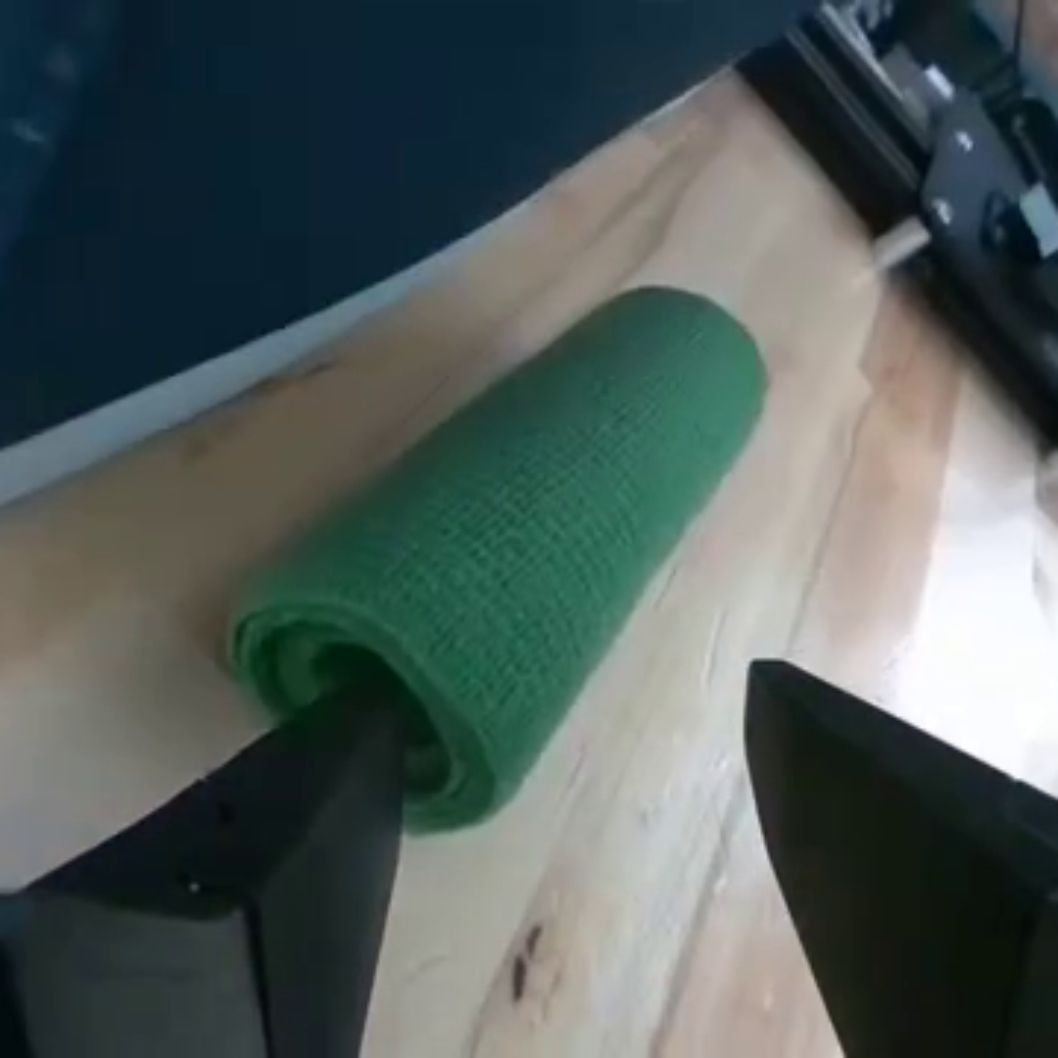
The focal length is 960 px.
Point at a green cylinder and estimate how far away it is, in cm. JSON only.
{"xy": [512, 545], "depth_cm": 11.2}
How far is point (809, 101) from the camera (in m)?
0.334
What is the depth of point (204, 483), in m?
0.124
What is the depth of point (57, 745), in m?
0.099
